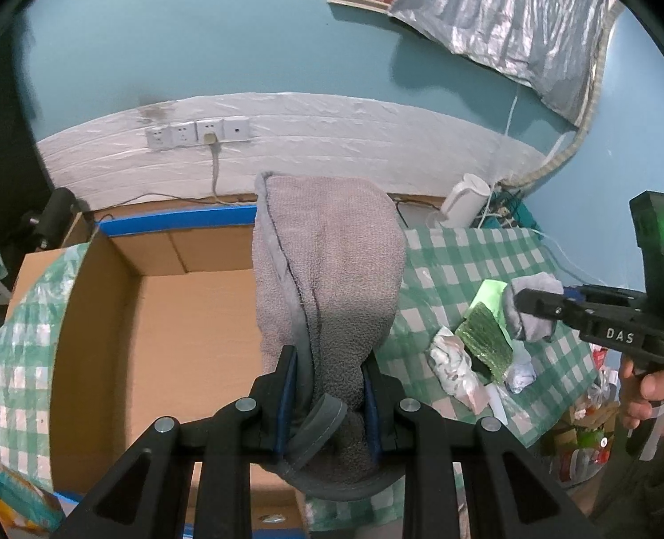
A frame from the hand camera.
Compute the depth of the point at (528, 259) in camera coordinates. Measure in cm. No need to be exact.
50 centimeters
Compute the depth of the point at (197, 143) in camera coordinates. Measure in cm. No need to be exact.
71 centimeters
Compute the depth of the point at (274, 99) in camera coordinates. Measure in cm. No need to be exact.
66 centimeters
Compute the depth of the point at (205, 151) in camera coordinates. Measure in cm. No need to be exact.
74 centimeters
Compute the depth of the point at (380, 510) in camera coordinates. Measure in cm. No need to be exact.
20 centimeters
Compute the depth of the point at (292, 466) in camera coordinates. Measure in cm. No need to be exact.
7 centimeters
